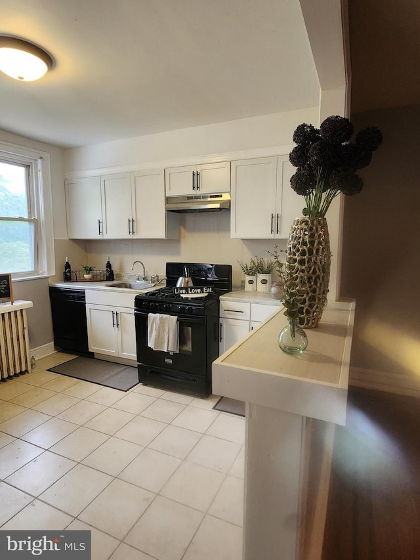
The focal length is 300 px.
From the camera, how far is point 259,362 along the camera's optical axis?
2.99 ft

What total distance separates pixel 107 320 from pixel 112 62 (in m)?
2.42

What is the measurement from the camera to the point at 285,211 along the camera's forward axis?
2.84 m

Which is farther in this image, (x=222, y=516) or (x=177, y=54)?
(x=177, y=54)

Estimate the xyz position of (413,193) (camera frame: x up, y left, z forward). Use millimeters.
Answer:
(812, -1926, 2855)

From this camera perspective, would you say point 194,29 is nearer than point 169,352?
Yes

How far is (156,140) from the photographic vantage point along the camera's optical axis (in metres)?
3.41

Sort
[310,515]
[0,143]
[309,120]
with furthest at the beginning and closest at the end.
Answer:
[0,143] > [309,120] > [310,515]

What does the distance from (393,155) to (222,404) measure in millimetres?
2834

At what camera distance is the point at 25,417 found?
2479 millimetres

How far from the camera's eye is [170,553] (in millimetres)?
1419

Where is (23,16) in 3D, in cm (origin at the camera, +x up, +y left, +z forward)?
(141, 100, 162)

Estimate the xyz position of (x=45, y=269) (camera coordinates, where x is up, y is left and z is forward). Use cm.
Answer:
(13, 209, 384)

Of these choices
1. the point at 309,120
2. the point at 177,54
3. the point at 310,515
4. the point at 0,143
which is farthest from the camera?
the point at 0,143

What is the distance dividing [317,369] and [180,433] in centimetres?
177

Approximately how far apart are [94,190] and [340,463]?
147 inches

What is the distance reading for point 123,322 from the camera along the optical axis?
131 inches

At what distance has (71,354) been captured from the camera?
3.84m

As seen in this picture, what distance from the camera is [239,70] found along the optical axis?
2.14 metres

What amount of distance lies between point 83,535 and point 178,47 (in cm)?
278

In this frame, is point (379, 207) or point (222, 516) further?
point (379, 207)

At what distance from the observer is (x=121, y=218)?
12.0ft

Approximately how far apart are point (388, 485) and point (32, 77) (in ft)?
11.4
